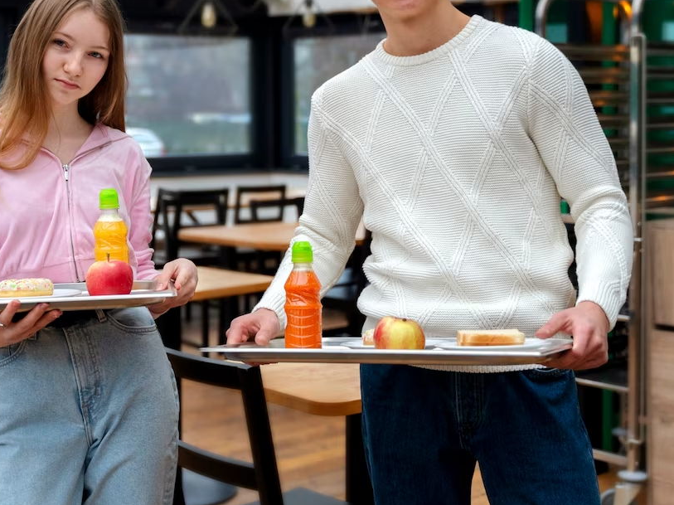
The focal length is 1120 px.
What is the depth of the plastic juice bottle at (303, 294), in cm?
168.6
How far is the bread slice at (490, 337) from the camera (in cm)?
152.7
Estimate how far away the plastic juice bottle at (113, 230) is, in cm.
179.7
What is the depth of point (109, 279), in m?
1.71
